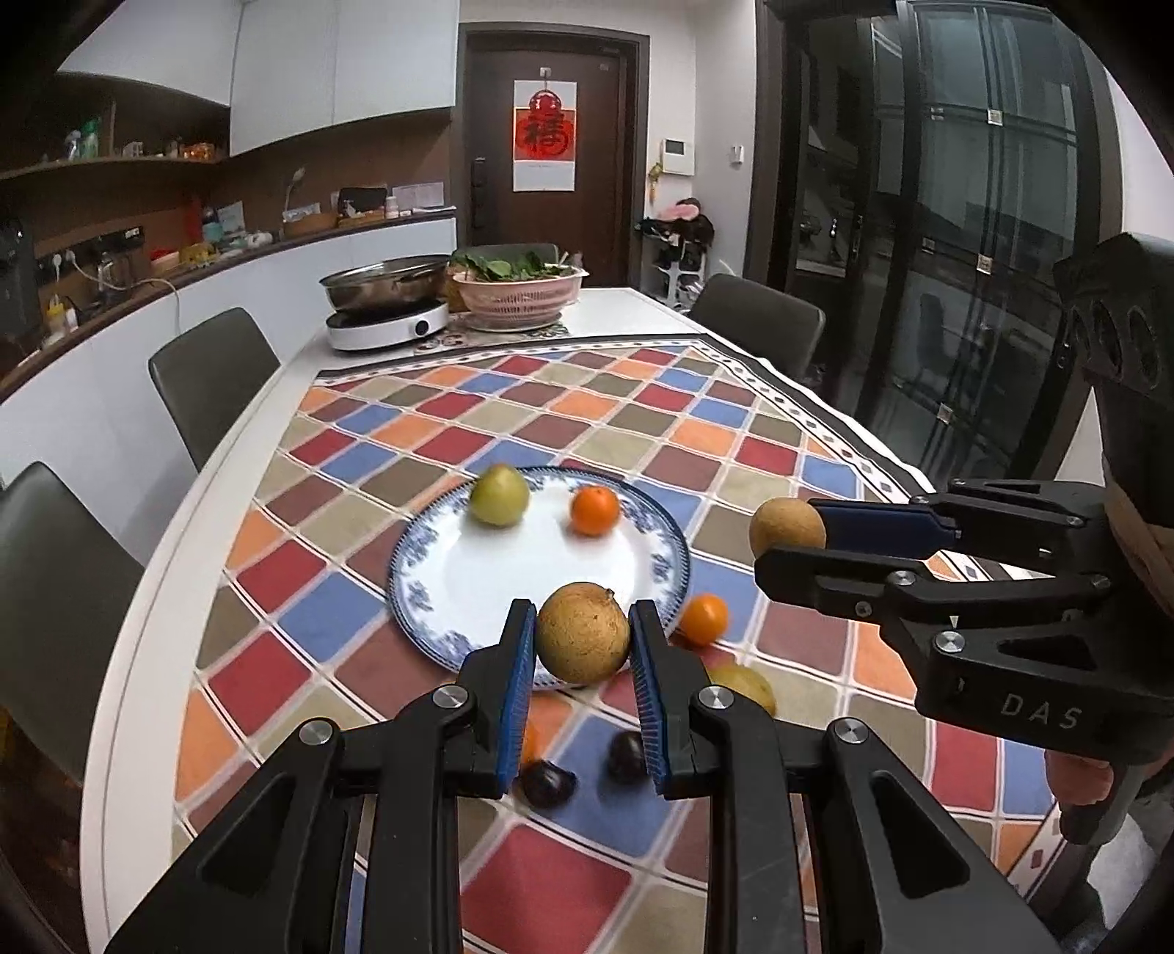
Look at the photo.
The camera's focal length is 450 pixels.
- With only the camera's flash lighting them and equally reflective surfaces, which should I tell someone will look brighter, the round tan rough-skinned fruit seen at (584, 632) or the yellow-green round fruit seen at (499, 496)?
= the round tan rough-skinned fruit
- With only a small cloth at hand, which would be easier to cover completely, the yellow-green round fruit seen at (499, 496) or the round tan rough-skinned fruit seen at (584, 632)?
= the round tan rough-skinned fruit
